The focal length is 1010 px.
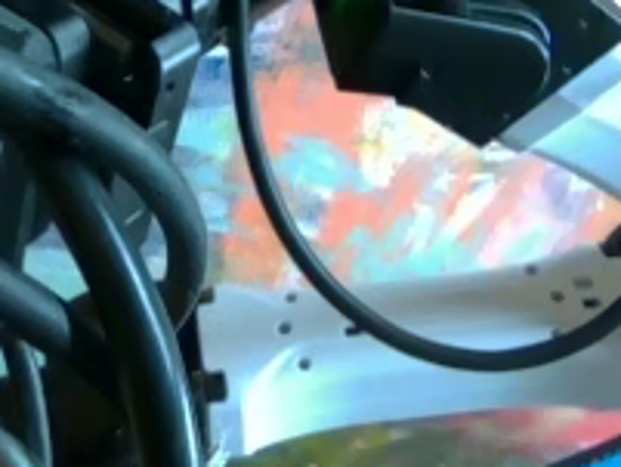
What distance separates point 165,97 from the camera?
194 mm

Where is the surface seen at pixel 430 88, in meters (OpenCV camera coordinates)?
(0.033, -0.041, 0.284)

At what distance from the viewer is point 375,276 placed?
4.255ft

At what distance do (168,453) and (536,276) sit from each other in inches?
15.56

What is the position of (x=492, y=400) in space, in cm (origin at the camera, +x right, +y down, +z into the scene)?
(7.7, 7.1, 45.3)

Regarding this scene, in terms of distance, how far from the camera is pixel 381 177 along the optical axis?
1189mm

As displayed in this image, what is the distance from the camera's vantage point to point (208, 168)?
112.7 centimetres

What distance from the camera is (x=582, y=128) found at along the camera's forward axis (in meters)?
0.330

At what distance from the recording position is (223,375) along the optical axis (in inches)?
16.64

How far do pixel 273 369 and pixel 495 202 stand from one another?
0.848 meters

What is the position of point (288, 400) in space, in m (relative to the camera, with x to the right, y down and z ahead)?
(-0.011, 0.070, 0.432)

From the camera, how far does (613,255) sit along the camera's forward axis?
467mm

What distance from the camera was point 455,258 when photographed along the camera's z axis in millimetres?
1295

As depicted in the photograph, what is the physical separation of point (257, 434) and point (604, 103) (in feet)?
0.673

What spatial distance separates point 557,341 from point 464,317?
43mm

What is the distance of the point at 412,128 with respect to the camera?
114.9 centimetres

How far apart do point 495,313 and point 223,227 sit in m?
0.761
